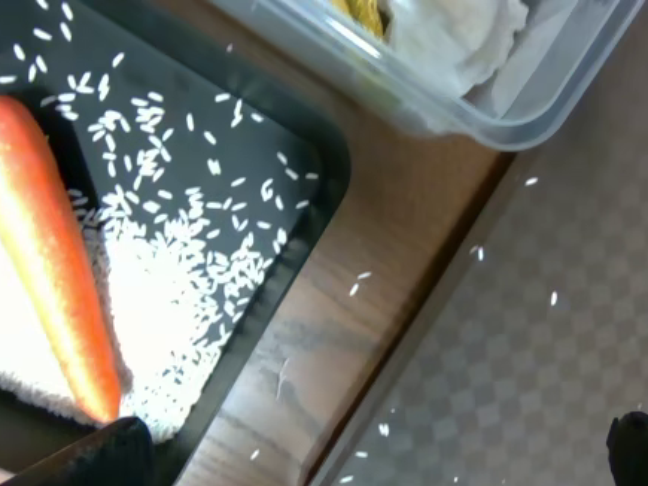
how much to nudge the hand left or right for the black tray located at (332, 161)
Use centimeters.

2.4 left

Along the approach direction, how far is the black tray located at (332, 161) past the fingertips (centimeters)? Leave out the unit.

15.9

